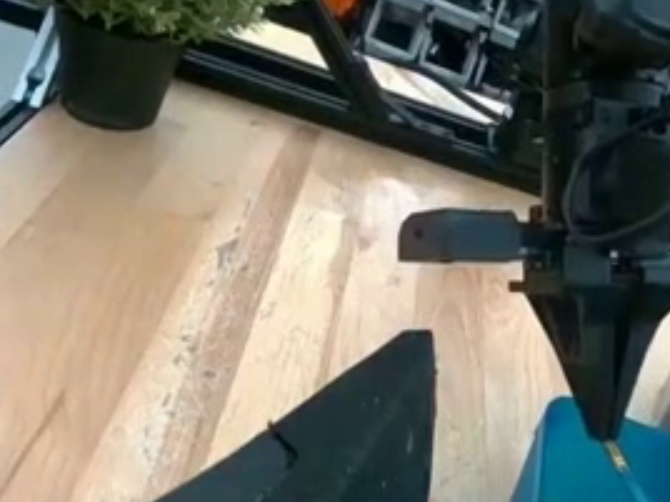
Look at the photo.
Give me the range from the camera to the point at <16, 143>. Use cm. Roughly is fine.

56 centimeters

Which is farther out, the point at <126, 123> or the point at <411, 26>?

The point at <411, 26>

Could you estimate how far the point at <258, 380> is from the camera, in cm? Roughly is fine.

44 centimeters

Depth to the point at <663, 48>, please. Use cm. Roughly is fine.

28 centimeters

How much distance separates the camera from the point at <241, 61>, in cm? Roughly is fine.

71 centimeters

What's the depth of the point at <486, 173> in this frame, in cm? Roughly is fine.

69 centimeters

